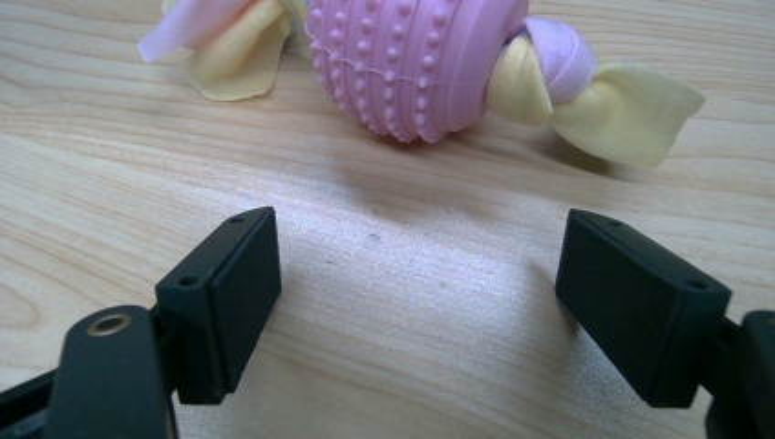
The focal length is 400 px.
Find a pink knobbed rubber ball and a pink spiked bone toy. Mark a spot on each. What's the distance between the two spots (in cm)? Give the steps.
Pink knobbed rubber ball: at (404, 52), depth ≈ 8.7 cm
Pink spiked bone toy: at (426, 61), depth ≈ 8.6 cm
Offset in the image plane ≈ 0.5 cm
Depth offset = 8.7 − 8.6 = 0.1 cm
Total distance = √(offset in the image plane² + depth offset²) = √(0.5² + 0.1²) = 0.5 cm
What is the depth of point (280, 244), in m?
0.11
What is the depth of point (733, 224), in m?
0.11
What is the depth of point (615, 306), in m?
0.07
